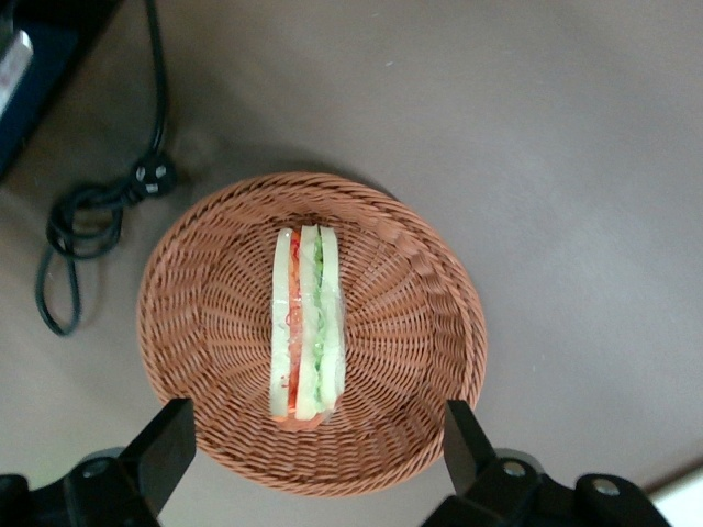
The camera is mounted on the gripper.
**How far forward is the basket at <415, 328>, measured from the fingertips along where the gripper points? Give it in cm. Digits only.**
21.3

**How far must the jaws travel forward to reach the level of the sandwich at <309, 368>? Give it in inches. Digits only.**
4.8

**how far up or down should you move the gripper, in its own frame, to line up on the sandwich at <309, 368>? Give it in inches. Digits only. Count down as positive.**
1.4

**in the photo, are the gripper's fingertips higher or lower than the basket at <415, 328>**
lower

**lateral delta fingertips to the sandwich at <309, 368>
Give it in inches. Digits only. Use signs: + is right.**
-0.7

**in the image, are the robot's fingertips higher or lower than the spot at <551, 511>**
higher

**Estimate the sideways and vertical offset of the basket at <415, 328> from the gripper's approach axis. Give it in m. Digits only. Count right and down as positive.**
[0.068, 0.037]

